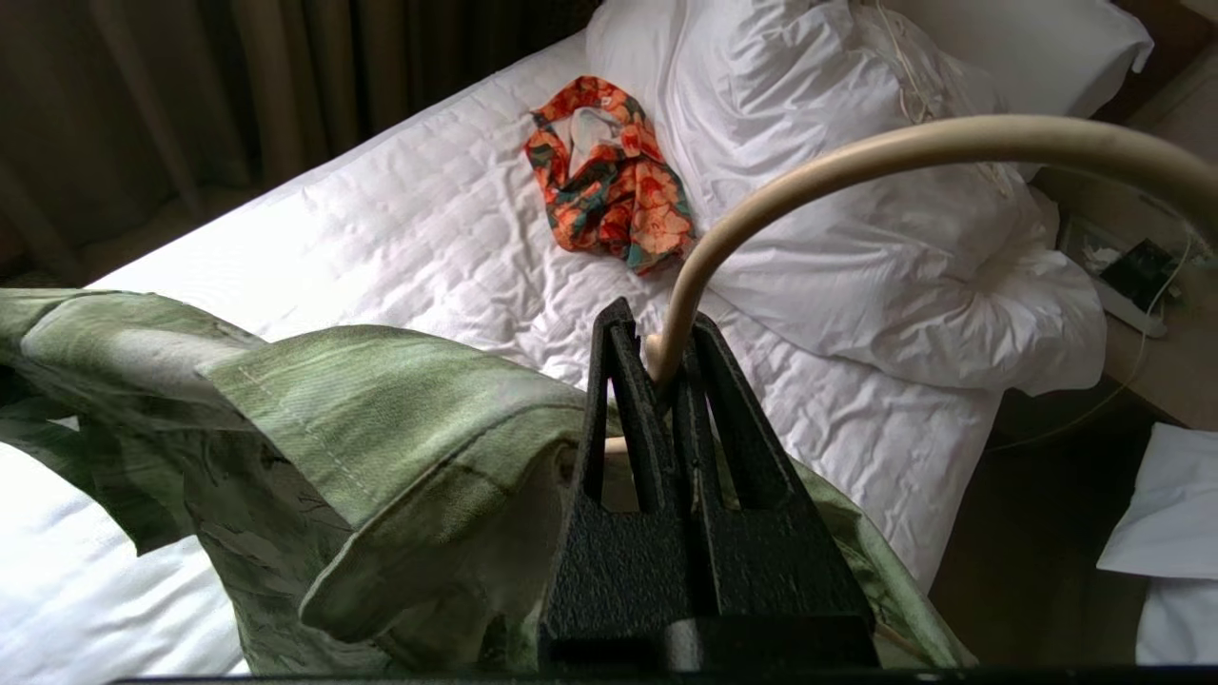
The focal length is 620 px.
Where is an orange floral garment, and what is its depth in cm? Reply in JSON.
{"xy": [615, 201], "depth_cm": 103.1}
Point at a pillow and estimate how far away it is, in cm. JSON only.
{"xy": [902, 277], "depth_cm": 97.3}
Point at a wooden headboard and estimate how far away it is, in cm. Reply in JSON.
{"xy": [1173, 29], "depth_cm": 116.2}
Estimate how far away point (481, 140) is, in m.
1.162
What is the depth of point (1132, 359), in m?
1.401
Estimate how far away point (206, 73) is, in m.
1.606
